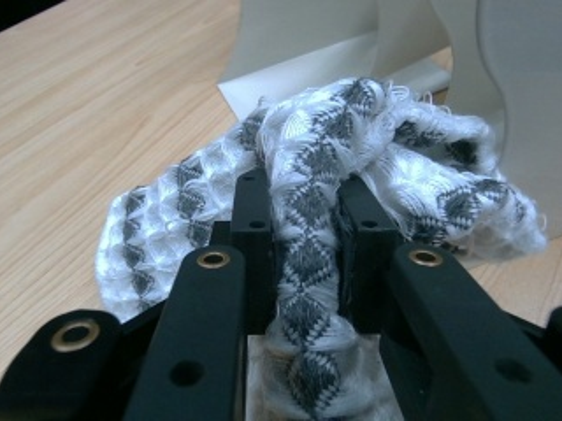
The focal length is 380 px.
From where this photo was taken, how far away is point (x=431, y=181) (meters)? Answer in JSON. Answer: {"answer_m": 0.097}
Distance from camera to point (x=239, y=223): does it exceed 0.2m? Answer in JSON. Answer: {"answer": false}
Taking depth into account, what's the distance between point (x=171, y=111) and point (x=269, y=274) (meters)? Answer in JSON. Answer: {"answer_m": 0.204}
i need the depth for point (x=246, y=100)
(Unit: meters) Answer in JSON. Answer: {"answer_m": 0.254}
